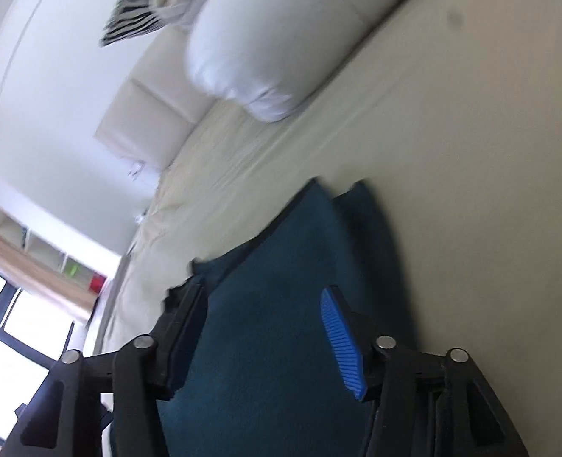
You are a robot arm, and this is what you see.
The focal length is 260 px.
(1) How far into the scene is the spot at pixel x=262, y=444, counting from the camera?
Solution: The spot at pixel x=262, y=444 lies at roughly 0.5 ft from the camera.
(2) How far away does the spot at pixel x=476, y=197 sit from the point where this was shot?
Solution: The estimated depth of the spot at pixel x=476, y=197 from the camera is 0.4 ft.
(3) Looking at this photo, is the spot at pixel x=130, y=119 or the spot at pixel x=61, y=265 farther from where the picture was taken?
Solution: Ranking the spot at pixel x=130, y=119 and the spot at pixel x=61, y=265 by depth, the farther comes out as the spot at pixel x=61, y=265.
(4) Tell me how far into the scene the spot at pixel x=169, y=148 sits, measured from the camera.
Solution: Measured from the camera, the spot at pixel x=169, y=148 is 6.3 ft away.
(5) Between the spot at pixel x=390, y=410 and the spot at pixel x=152, y=166, what's closest to the camera?
Solution: Comparing the spot at pixel x=390, y=410 with the spot at pixel x=152, y=166, the nearer to the camera is the spot at pixel x=390, y=410.
